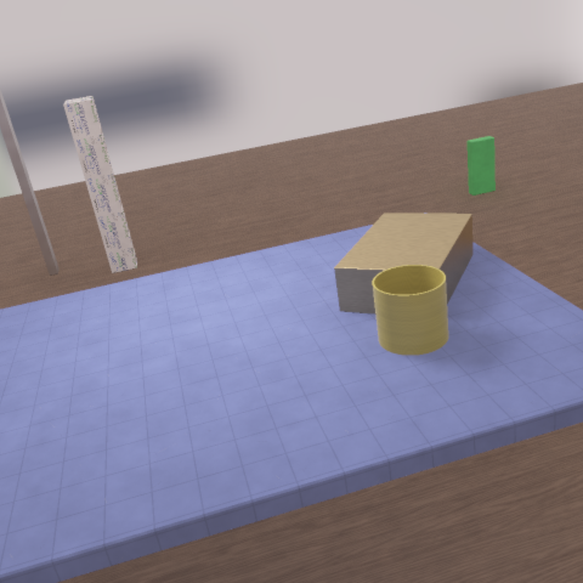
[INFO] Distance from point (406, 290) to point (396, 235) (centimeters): 16
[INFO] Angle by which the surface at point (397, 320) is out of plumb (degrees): 0
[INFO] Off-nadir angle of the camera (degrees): 65
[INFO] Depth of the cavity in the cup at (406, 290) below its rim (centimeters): 9
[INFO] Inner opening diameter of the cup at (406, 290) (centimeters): 9
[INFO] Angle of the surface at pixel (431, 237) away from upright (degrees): 90
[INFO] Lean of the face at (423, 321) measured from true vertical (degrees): 0
